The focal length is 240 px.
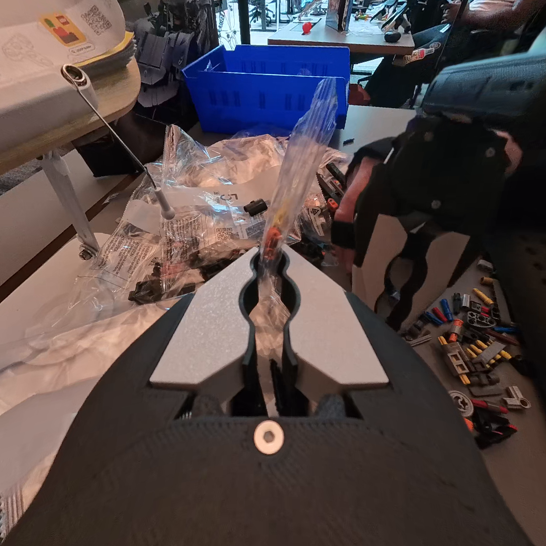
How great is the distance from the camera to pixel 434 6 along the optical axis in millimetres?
1895

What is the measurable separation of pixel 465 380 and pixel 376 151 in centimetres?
19.3

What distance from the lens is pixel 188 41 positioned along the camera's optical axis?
0.440m

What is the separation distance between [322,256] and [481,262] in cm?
17.7

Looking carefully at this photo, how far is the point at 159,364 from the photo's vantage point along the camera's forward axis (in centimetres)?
6.7

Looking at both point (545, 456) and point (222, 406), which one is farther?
point (545, 456)

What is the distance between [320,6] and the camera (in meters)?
1.823

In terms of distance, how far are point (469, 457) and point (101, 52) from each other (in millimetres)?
258

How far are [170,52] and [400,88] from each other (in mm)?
1734

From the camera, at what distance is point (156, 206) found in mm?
301

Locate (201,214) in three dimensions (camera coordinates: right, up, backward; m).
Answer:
(-0.077, 0.063, -0.254)

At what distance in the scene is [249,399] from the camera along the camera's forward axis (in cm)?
18.8

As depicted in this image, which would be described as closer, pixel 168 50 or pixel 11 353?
pixel 11 353

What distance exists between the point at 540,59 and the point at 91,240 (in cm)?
32.6

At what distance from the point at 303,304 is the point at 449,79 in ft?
0.525

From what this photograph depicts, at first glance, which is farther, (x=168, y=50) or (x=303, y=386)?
(x=168, y=50)

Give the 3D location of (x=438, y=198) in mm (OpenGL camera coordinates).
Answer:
(110, 50, -160)

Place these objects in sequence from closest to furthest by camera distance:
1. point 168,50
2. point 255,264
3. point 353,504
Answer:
point 353,504 → point 255,264 → point 168,50

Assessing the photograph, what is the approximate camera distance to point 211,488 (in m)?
0.043

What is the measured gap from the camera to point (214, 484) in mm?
43

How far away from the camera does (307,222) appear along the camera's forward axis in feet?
0.929

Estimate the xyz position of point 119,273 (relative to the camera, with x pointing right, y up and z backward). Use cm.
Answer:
(-15.6, 0.0, -24.1)

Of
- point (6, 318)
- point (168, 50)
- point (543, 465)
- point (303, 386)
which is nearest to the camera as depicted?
point (303, 386)
